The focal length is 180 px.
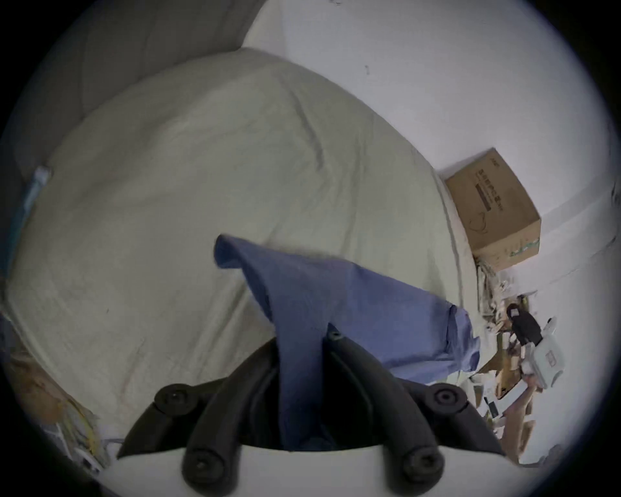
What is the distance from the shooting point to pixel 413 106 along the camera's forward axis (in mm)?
676

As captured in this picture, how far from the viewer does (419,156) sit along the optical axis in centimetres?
85.8

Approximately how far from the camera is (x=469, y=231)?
2.660 ft

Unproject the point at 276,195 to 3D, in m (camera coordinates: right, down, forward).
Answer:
(-0.045, -0.071, 0.234)

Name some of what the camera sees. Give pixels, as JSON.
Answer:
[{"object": "blue shirt", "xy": [335, 303]}]

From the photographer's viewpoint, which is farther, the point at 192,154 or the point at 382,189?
the point at 382,189

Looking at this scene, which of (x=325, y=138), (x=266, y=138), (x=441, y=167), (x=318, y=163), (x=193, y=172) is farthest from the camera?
(x=441, y=167)

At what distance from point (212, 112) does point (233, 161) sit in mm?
139

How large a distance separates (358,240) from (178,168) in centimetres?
27.5

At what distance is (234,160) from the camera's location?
0.221m

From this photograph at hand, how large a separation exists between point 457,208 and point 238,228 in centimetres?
127.5

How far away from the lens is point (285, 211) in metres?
0.232

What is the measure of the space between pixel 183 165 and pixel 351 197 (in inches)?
10.64

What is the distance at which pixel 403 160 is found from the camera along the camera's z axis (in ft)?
1.988

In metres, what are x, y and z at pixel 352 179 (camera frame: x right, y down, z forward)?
(0.083, -0.139, 0.342)

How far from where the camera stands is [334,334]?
0.091m

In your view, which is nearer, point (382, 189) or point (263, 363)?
point (263, 363)

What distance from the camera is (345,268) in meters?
0.231
